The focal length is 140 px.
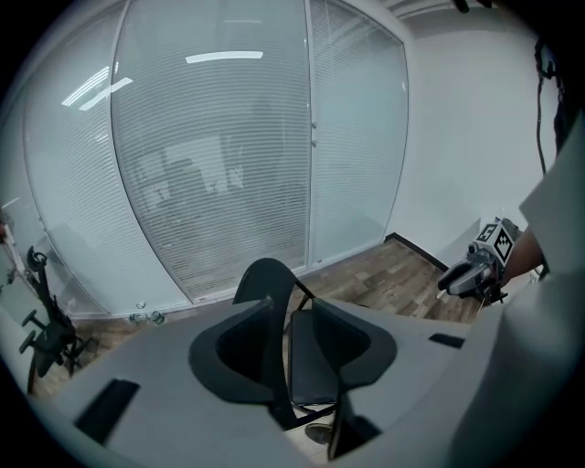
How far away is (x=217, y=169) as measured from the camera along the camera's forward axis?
642 millimetres

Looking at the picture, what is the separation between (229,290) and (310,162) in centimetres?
116.8

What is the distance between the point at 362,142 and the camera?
2.787 feet

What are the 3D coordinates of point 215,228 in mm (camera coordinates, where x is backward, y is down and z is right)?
(-792, -40, -472)

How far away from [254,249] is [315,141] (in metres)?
0.83

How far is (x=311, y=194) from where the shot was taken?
3.013ft

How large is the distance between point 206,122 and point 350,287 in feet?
5.06

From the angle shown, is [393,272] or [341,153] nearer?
[341,153]

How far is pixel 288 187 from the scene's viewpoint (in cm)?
84.8

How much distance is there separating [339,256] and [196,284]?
53.19 inches

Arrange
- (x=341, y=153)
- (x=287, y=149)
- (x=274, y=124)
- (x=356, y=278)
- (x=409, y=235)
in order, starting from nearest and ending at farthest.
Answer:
(x=274, y=124) < (x=287, y=149) < (x=341, y=153) < (x=356, y=278) < (x=409, y=235)

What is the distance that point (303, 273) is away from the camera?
4.248 feet

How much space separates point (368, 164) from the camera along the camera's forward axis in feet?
3.19

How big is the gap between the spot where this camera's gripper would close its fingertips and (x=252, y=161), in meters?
0.77

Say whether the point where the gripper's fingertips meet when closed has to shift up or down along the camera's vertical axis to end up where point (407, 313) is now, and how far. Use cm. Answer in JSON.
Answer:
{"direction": "down", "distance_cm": 61.1}

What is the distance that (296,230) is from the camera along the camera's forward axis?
1043 mm

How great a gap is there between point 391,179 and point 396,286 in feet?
3.48

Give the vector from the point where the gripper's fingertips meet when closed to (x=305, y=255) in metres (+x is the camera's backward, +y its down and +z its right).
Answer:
(-1.112, 0.136, 0.121)

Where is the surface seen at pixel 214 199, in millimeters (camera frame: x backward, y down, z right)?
(-711, -197, -436)

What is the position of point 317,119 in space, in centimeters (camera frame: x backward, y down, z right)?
(-67.6, -68.9, 15.7)

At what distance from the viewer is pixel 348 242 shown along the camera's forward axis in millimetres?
1358

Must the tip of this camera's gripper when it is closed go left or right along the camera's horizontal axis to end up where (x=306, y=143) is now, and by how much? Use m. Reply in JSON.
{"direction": "right", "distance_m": 0.084}

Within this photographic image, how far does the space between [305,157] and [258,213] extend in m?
0.46

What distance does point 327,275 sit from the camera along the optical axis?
1.27 metres

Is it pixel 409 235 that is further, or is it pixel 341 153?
pixel 409 235

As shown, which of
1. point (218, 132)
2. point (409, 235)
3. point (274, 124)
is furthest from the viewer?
point (409, 235)

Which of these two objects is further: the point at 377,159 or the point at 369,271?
the point at 369,271
